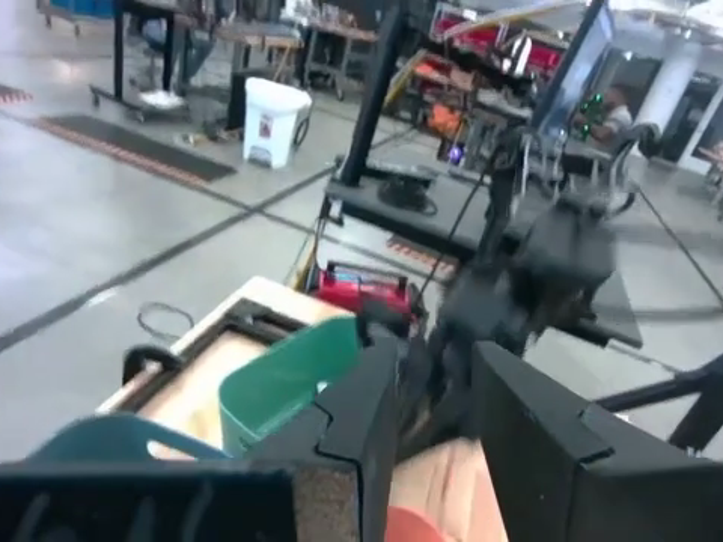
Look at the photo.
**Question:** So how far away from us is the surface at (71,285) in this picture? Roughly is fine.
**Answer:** 2.2 meters

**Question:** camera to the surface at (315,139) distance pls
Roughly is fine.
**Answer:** 5.2 meters

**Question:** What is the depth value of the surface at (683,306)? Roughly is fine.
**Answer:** 3.6 meters

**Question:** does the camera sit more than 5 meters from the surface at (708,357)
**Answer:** No

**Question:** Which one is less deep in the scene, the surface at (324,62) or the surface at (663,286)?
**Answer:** The surface at (663,286)

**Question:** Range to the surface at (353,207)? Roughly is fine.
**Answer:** 1.2 meters

